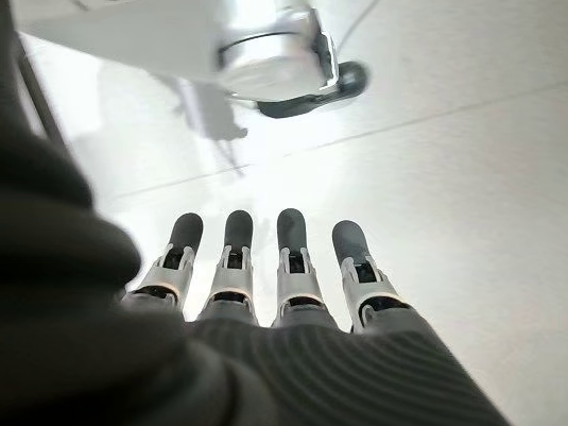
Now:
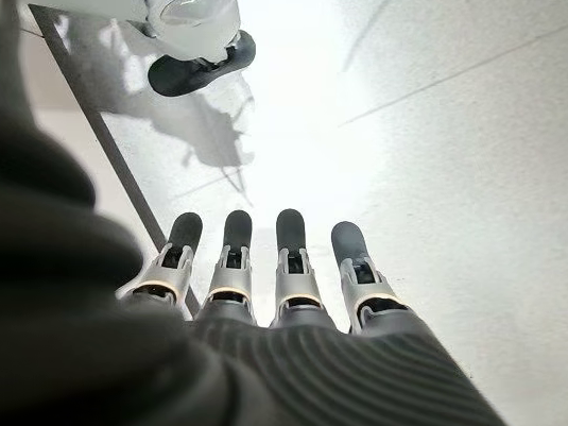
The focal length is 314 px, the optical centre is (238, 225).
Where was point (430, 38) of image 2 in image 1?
[369, 94]
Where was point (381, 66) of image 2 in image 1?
[324, 112]
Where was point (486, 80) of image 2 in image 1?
[412, 138]
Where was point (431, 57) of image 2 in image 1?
[368, 112]
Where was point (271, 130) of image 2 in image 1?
[220, 155]
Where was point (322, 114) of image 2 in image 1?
[268, 147]
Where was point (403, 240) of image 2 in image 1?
[327, 268]
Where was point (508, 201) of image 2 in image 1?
[418, 245]
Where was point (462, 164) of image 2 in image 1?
[383, 208]
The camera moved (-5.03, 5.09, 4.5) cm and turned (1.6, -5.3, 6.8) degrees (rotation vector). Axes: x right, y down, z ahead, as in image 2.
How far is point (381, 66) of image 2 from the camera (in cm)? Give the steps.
Same point in image 1: (324, 112)
Lens distortion: small
With the camera's turn undone = (324, 112) rotated by (-1.6, 5.3, -6.8) degrees = (341, 108)
Parallax in y = 108 - 66 = 42 px
Pixels from centre = 108 - 225 = -117 px
Depth = (focal length * move down - pixels from centre * move ahead) / parallax = (314 * 5.09 - (-117) * 4.5) / 42 = (1598.26 - (-526.5)) / 42 = 2124.76 / 42 = 50.6 cm
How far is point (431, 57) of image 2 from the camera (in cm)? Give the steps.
Same point in image 1: (368, 112)
Lens distortion: small
With the camera's turn undone = (368, 112) rotated by (-1.6, 5.3, -6.8) degrees = (387, 101)
Parallax in x = 387 - 431 = -44 px
Pixels from centre = 387 - 238 = 149 px
Depth = (focal length * move right - pixels from centre * move ahead) / parallax = (314 * (-5.03) - 149 * 4.5) / (-44) = (-1579.42 - 670.5) / (-44) = -2249.92 / (-44) = 51.1 cm
